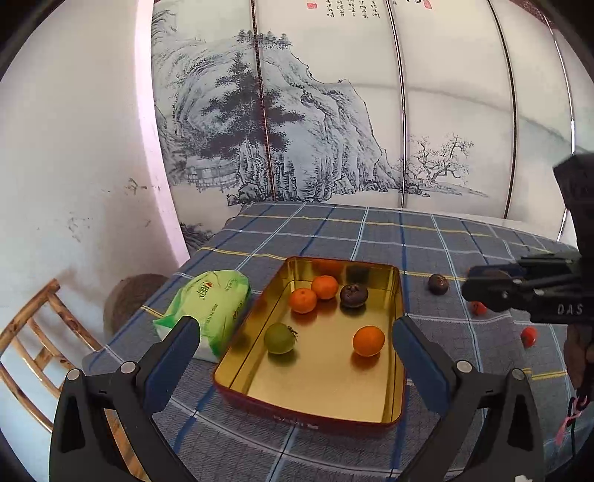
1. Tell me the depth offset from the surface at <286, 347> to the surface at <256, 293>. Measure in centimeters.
12.4 cm.
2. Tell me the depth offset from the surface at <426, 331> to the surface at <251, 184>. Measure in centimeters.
58.9 cm.
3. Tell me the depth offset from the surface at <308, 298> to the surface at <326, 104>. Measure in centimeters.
35.0 cm.
